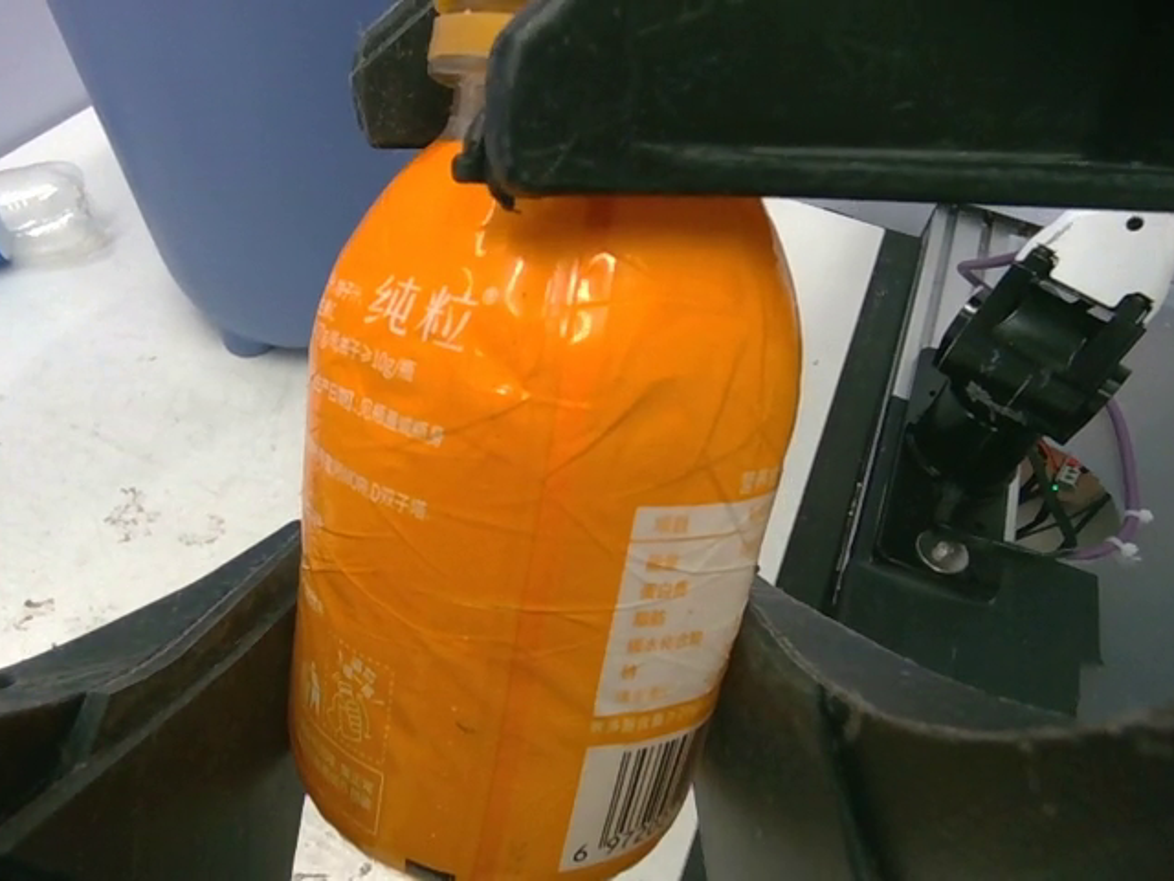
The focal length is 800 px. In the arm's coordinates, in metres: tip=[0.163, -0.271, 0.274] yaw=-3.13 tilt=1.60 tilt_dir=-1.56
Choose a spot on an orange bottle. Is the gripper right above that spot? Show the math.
Orange bottle: pixel (554, 349)
Going straight down, the gripper lands at: (474, 880)
Offset right in the picture ~ 0.004 m
Offset up in the picture ~ -0.028 m (measured parallel to the ground, though from here the point appears above the landing spot)
Picture right, in the arm's axes = (cos(yaw), sin(yaw)) = (cos(-3.13), sin(-3.13)) = (-1.000, -0.012)
Picture up, in the arm's axes = (-sin(yaw), cos(yaw)) = (0.012, -1.000)
Move = offset right * picture right + offset up * picture up = 0.004 * (-1.000, -0.012) + (-0.028) * (0.012, -1.000) = (-0.004, 0.028) m
Target = tip + move = (0.163, -0.271) + (-0.004, 0.028) = (0.159, -0.243) m
Length of the move = sqrt((-0.004)**2 + 0.028**2) = 0.028 m
Lined up (within 0.02 m)? 0.028 >= 0.02, so no
